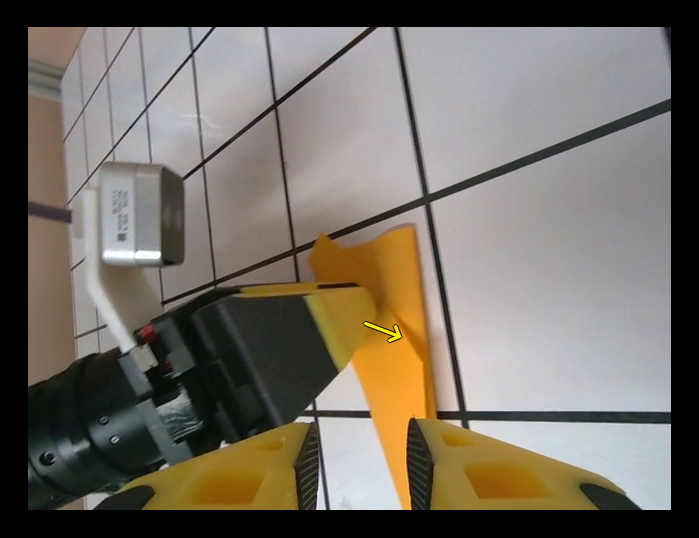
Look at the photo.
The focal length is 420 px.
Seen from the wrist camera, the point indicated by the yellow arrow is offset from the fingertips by 2.0 cm to the right.
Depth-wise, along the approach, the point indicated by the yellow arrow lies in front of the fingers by 10.5 cm.
